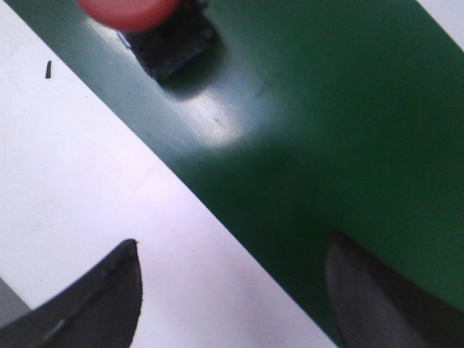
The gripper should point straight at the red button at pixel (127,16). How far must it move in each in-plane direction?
3.8 cm to the left; 7.6 cm up
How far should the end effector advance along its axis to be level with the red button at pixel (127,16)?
4.0 cm
